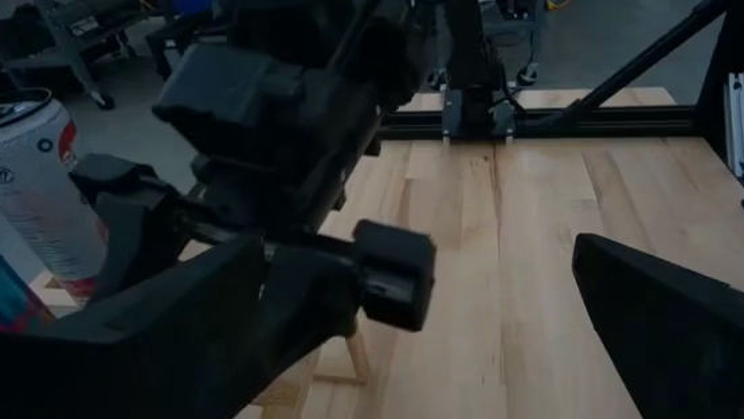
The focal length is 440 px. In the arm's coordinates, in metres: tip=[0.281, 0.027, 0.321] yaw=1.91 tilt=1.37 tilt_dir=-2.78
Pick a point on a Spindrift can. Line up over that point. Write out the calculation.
Spindrift can: pixel (16, 128)
Going straight down, the gripper lands: below the image
Offset right in the image ≈ -0.211 m
Offset up in the image ≈ 0.125 m
Image right, in the arm's axes = (cos(yaw), sin(yaw)) = (cos(1.91), sin(1.91)) = (-0.333, 0.943)
Image up, in the arm's axes = (-sin(yaw), cos(yaw)) = (-0.943, -0.333)
Move = offset right * image right + offset up * image up = -0.211 * (-0.333, 0.943) + 0.125 * (-0.943, -0.333) = (-0.048, -0.241) m
Target = tip + move = (0.281, 0.027) + (-0.048, -0.241) = (0.233, -0.214) m
Distance to move = sqrt((-0.048)^2 + (-0.241)^2) = 0.246 m
Lined up already (within 0.02 m)? 0.246 >= 0.02, so no
